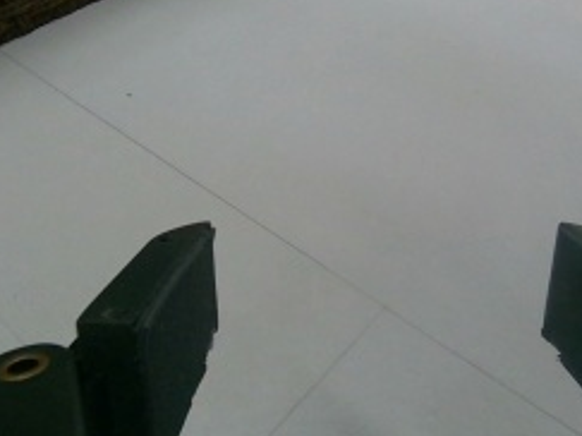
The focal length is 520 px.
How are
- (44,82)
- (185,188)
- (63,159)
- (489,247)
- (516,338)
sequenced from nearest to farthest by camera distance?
(516,338), (489,247), (185,188), (63,159), (44,82)

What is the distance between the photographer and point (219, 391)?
172mm

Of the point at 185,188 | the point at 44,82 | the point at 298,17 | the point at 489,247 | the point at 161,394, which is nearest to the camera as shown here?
the point at 161,394

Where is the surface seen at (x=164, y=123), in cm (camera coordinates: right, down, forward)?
(-6.3, -4.7, 26.7)

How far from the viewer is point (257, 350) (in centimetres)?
18.0

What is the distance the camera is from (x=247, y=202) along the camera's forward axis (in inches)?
8.90

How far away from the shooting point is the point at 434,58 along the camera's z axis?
0.283 meters

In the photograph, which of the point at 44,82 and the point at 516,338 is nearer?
the point at 516,338

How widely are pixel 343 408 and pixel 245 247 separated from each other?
7.6 cm

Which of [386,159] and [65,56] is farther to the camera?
[65,56]

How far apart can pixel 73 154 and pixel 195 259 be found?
19.4 cm

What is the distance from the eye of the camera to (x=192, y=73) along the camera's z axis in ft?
0.966

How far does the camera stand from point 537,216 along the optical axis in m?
0.206

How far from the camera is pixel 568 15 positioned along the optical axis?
0.302 metres

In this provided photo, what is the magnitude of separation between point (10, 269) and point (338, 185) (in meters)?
0.137

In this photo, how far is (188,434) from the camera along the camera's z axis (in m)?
0.163

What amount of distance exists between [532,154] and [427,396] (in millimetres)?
127

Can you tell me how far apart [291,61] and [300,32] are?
30 mm

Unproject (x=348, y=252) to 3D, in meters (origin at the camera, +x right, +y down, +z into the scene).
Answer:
(0.023, 0.014, 0.203)

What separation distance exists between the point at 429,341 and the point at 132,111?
0.190 meters

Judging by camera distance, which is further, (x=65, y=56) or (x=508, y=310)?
(x=65, y=56)

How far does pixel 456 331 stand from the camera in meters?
0.176

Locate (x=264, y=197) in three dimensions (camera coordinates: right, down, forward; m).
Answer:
(-0.011, -0.009, 0.227)
